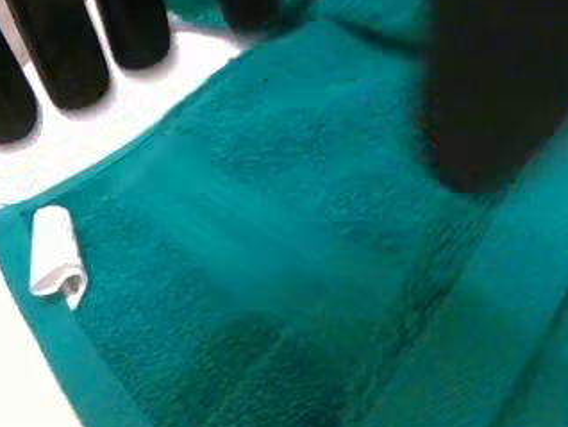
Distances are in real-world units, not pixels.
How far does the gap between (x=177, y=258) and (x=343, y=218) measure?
0.225 ft

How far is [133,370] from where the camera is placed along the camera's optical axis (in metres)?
0.24

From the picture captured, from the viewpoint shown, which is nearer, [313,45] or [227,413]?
[227,413]

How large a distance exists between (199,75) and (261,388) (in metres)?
0.22

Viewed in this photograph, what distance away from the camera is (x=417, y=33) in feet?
0.87

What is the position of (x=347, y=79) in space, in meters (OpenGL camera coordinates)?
(0.024, 0.053, -0.277)

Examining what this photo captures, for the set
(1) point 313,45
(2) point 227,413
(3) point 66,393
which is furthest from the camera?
(1) point 313,45

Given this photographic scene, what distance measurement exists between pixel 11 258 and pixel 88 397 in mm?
97

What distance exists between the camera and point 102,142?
408 mm

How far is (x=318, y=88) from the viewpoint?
0.28m

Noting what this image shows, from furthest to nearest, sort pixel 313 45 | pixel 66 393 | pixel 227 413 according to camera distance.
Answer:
pixel 313 45 → pixel 66 393 → pixel 227 413

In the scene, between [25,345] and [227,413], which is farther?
[25,345]

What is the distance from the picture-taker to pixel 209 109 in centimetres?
30.1

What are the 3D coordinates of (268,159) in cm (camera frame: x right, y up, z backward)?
(-0.6, 2.1, -26.9)

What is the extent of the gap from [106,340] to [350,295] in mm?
97

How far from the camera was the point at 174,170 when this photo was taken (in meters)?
0.29

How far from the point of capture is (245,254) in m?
0.25

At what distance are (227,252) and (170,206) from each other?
0.145 feet

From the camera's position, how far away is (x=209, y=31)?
42.7cm

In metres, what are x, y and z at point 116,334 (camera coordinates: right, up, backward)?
(-0.062, -0.044, -0.256)

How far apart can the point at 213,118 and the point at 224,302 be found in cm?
9.0

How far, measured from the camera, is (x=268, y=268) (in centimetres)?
24.0
